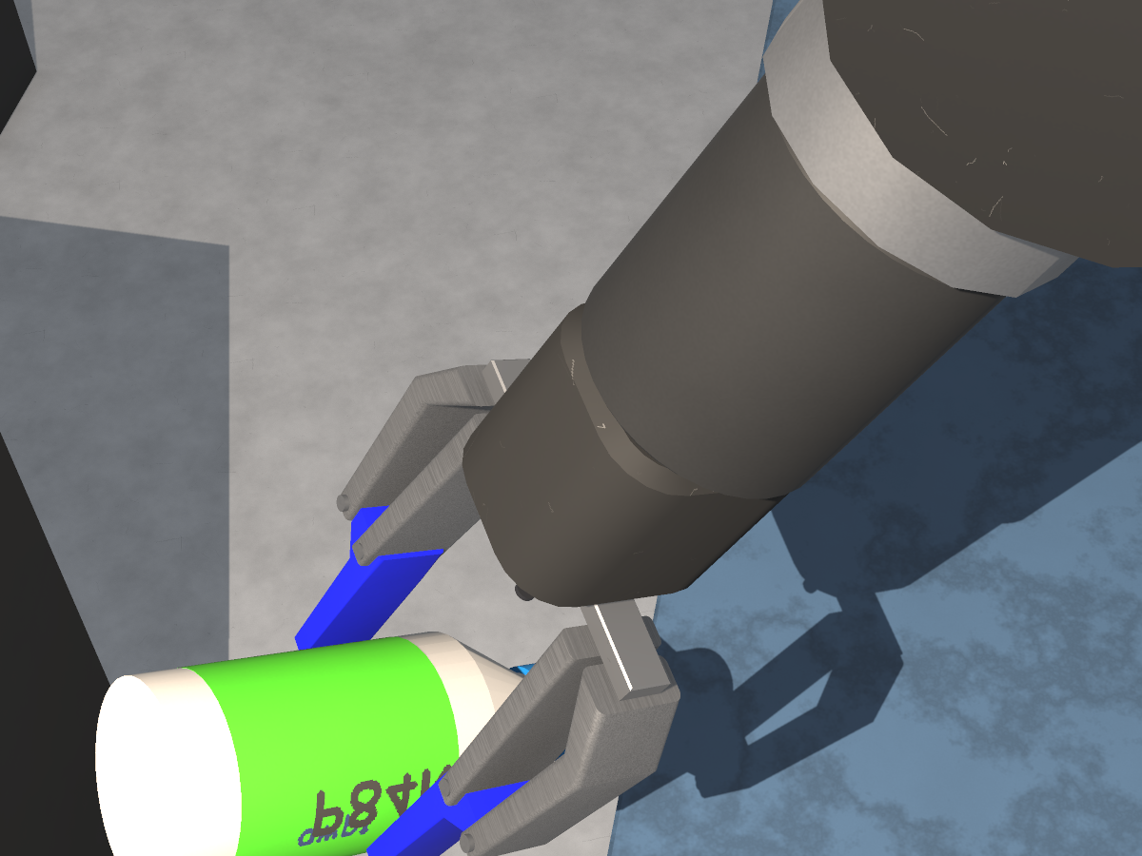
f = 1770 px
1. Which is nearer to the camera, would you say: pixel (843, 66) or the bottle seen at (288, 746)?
The closer one is pixel (843, 66).
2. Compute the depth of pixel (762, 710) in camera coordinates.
Estimated at 31.0 inches.
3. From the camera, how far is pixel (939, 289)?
12.2 inches.
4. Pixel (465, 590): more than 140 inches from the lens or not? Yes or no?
no
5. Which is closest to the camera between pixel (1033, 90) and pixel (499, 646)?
Pixel (1033, 90) is nearer the lens.
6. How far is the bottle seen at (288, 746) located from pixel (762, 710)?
14.5 inches
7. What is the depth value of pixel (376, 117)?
Depth: 95.5 inches.
